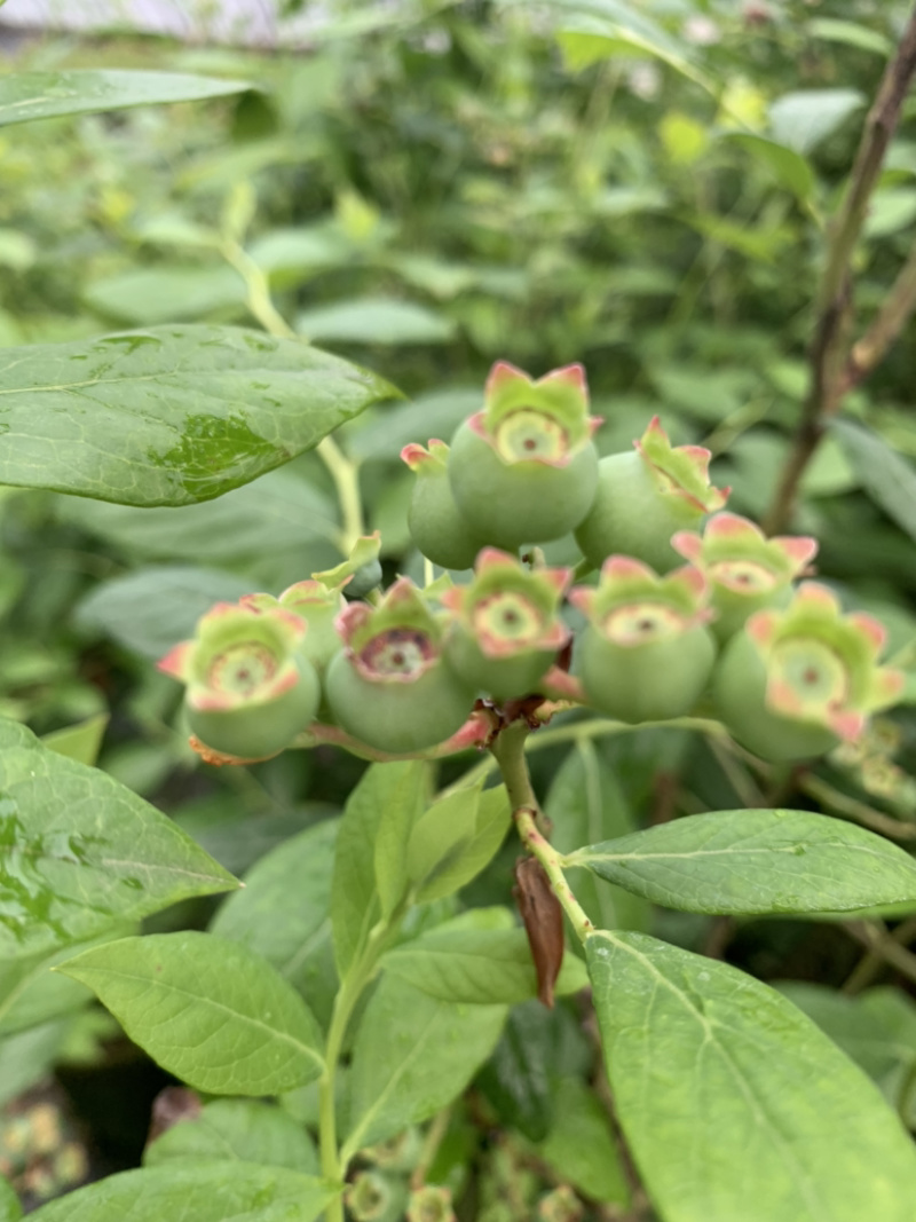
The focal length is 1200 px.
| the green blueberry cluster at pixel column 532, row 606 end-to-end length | 4.7 centimeters |
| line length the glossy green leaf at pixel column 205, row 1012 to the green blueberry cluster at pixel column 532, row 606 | 4.8 centimeters |
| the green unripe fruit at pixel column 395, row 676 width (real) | 1.0 centimeters |
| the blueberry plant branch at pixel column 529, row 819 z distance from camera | 9.3 centimeters |
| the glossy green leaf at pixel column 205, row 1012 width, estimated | 1.2 centimeters |
